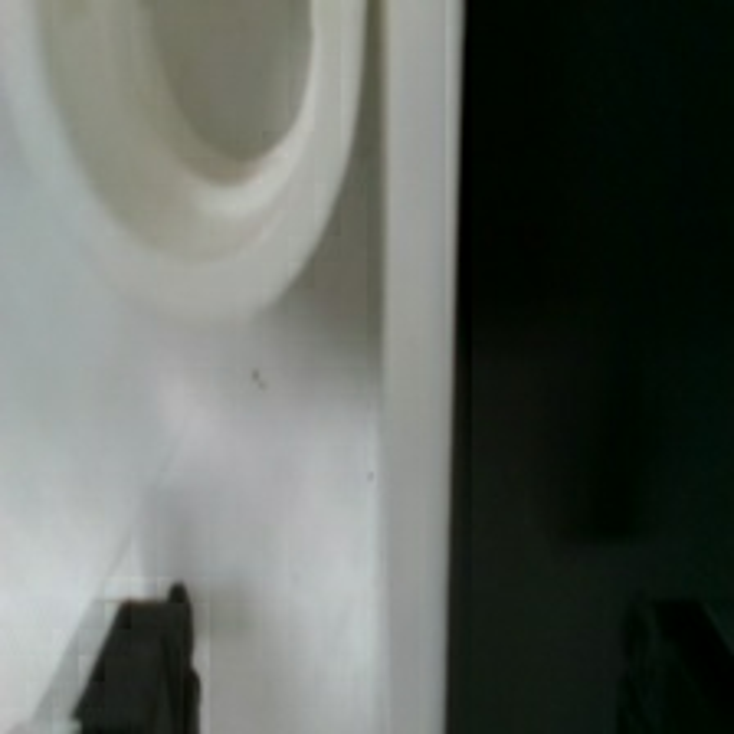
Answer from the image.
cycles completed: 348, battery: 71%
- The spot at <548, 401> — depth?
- ~0.081 m
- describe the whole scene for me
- The left side is a pale, whitish surface with a few small dark specks and part of a raised rounded ring at the top. A light vertical strip separates it from a nearly black area on the right. Dark gripper fingers show at the bottom, and the image is quite blurry.
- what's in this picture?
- A blurry close-up of a pale surface with a rounded white ring on it, next to a very dark area, with dark gripper tips at the bottom.
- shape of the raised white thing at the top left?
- Rounded, like an oval ring
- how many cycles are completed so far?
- 348 cycles are completed.
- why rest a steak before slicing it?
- Resting helps the meat hold on to its juices when you cut it.
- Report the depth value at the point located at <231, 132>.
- ~0.075 m
